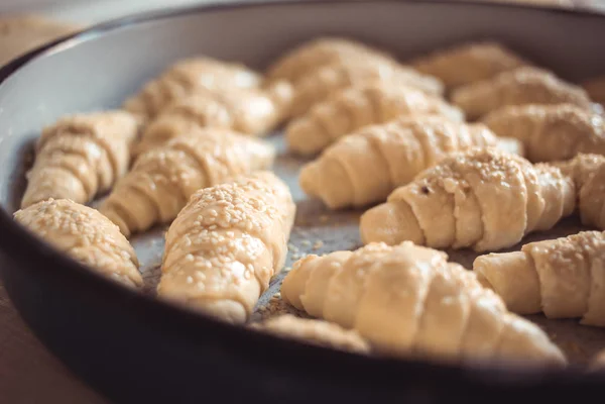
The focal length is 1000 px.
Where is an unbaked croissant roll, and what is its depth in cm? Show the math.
Pixel: (414, 305)
Endpoints: (291, 271), (562, 354)
Size in pixels = sqrt((562 - 291)^2 + (354 - 271)^2) = 283 px
Physical size: about 9.0 cm
Distance from the camera = focal length * physical size / size in pixels = 1000 * 9.0 / 283 = 31.8 cm
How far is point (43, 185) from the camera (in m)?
0.42
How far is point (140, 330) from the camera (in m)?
0.29
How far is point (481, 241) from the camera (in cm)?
40.4
